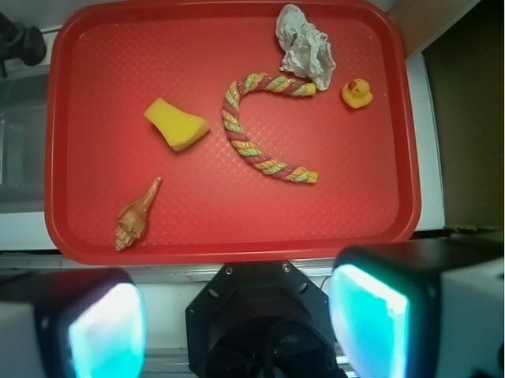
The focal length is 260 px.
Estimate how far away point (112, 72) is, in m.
0.294
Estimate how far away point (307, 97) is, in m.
0.298
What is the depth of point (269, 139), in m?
0.293
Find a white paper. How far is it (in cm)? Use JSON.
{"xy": [304, 46], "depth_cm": 26.7}
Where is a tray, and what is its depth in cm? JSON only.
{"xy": [102, 95], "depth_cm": 29.2}
